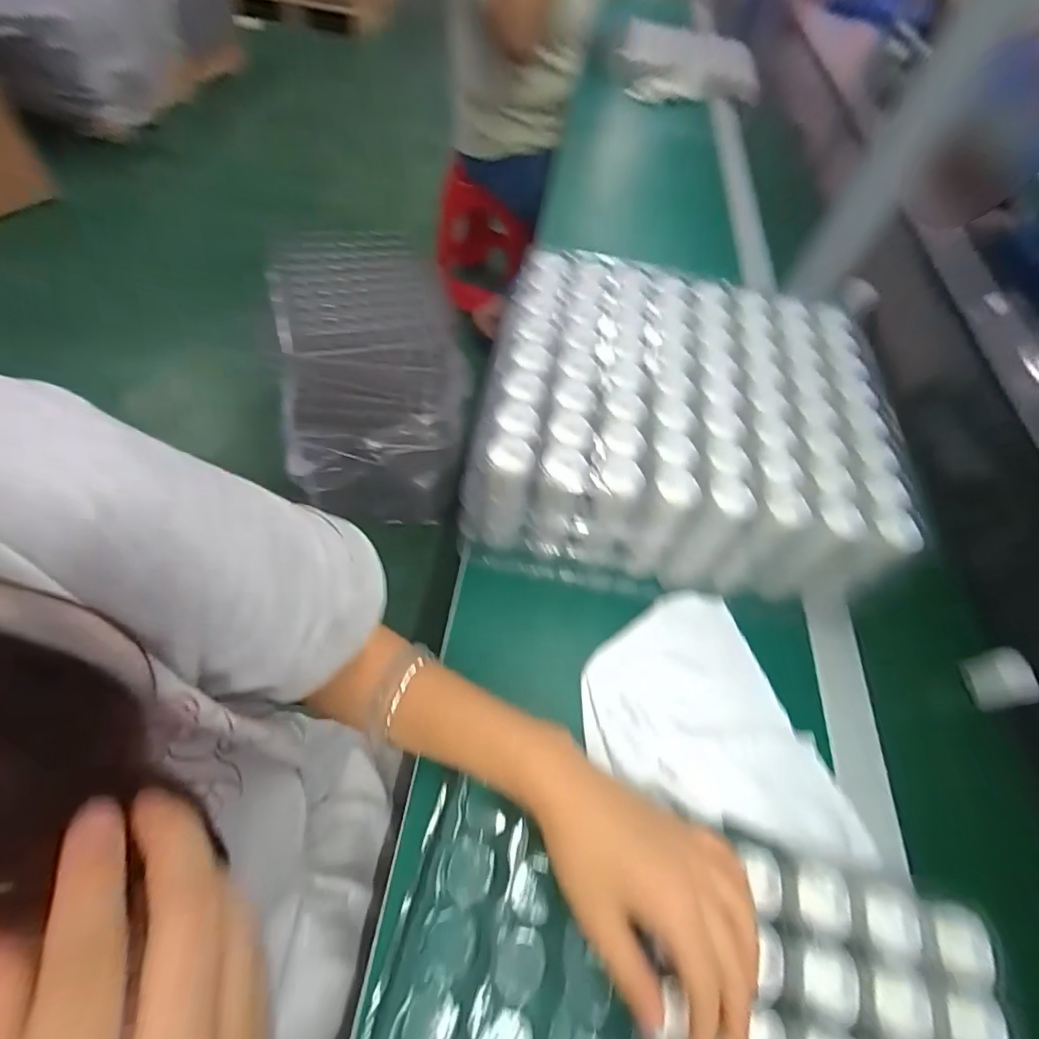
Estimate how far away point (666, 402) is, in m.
0.421
